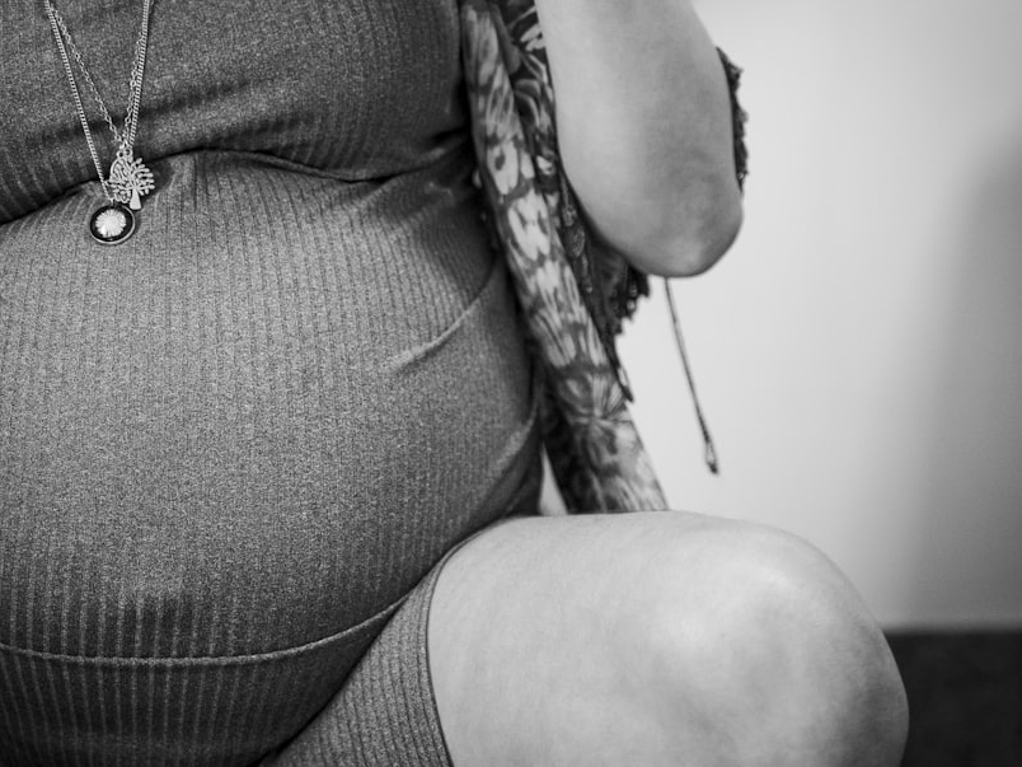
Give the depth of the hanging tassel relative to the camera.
96.3 centimetres or so.
